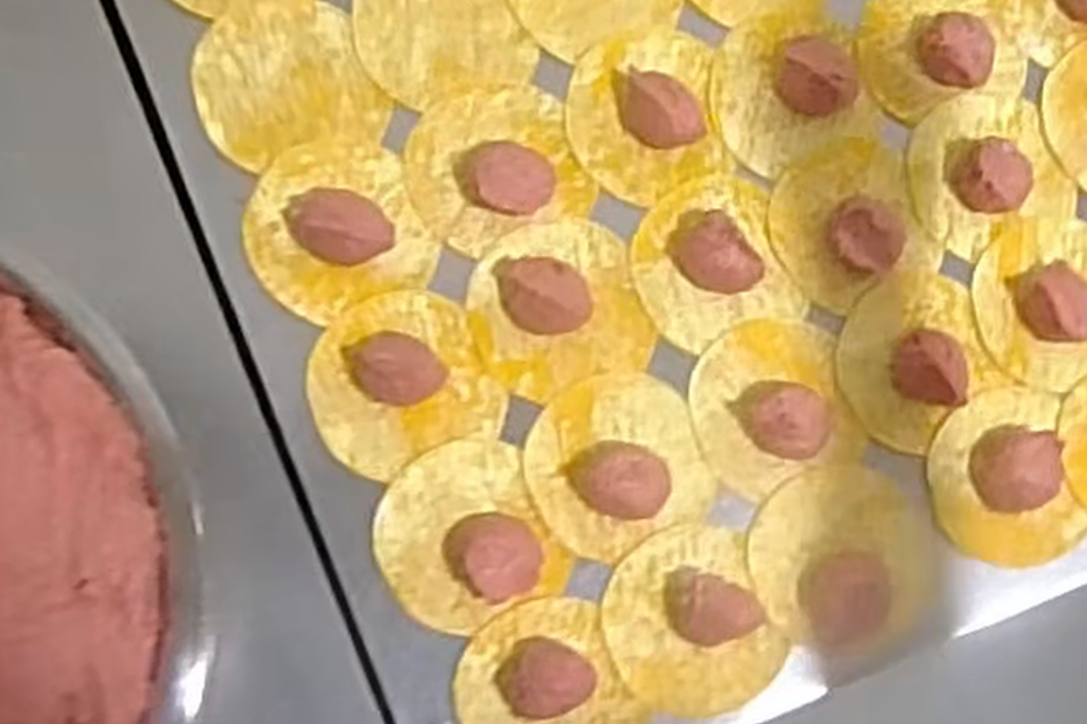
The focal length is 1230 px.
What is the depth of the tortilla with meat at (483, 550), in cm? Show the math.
Edges: (420, 457), (499, 610)
True size ≈ 7.4 cm
Size in the image = √((499 - 420)² + (610 - 457)²) = 172 px
Depth = focal length × true size / size in the image = 1230 × 7.4 / 172 = 52.9 cm
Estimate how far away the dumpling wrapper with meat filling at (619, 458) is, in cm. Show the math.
Edges: (533, 504), (692, 422)
True size ≈ 7.9 cm
Size in the image = √((692 - 533)² + (504 - 422)²) = 179 px
Depth = focal length × true size / size in the image = 1230 × 7.9 / 179 = 54.3 cm
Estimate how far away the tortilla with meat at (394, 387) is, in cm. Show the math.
Edges: (313, 421), (475, 348)
True size ≈ 7.6 cm
Size in the image = √((475 - 313)² + (421 - 348)²) = 178 px
Depth = focal length × true size / size in the image = 1230 × 7.6 / 178 = 52.5 cm
